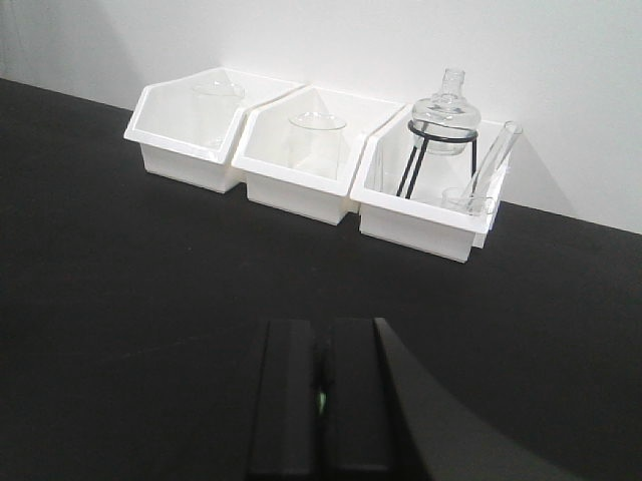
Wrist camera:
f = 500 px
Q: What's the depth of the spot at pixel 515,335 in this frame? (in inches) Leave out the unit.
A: 18
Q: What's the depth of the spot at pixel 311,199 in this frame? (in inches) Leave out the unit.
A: 24
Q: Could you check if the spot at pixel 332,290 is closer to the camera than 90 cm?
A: yep
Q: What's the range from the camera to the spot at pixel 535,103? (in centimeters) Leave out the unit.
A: 66
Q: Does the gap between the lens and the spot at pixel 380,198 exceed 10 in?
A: yep
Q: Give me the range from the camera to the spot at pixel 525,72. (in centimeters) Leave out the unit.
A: 65
